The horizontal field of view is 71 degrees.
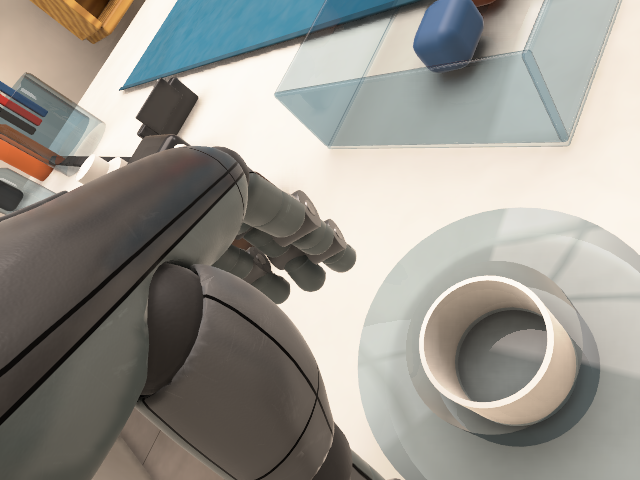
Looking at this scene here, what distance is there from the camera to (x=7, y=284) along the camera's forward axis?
0.06 metres

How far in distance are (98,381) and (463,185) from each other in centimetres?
34.9

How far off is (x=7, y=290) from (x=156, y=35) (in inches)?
57.49

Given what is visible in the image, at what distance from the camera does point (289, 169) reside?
0.55 meters

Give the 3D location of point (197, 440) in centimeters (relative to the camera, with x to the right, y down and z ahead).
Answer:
(-2.4, 4.0, 9.0)

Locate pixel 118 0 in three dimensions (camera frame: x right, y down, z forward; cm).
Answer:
(-77.0, -91.6, 172.5)

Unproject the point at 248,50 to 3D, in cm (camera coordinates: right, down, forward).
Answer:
(-12.6, -33.3, 79.2)

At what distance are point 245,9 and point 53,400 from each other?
992 millimetres

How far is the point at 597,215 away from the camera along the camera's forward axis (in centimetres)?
29.4

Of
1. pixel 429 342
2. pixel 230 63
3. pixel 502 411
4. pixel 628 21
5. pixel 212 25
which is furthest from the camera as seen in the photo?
pixel 212 25

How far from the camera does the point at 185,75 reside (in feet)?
3.25

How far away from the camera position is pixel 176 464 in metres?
1.55

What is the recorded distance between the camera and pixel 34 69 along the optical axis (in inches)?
72.37

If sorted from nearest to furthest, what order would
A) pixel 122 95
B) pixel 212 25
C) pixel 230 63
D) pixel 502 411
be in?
pixel 502 411, pixel 230 63, pixel 212 25, pixel 122 95

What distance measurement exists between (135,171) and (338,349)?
29.9 centimetres

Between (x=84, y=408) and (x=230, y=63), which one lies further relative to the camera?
(x=230, y=63)

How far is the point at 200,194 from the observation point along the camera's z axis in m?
0.11

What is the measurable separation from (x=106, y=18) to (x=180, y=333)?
199.1cm

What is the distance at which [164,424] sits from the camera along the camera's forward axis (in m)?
0.09

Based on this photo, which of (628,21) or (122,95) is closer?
(628,21)

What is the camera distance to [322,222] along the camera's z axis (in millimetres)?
205

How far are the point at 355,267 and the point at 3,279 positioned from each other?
353mm
